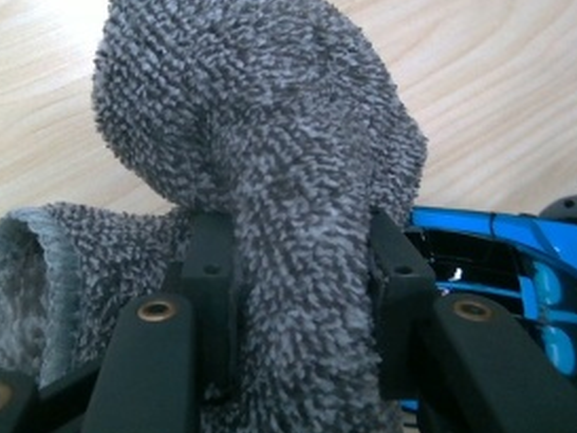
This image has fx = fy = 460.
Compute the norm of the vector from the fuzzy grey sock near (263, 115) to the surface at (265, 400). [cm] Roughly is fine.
about 5cm
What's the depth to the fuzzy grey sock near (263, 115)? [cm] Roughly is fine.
about 8cm
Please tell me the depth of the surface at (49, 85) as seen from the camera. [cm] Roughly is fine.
about 18cm
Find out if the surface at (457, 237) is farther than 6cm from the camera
yep
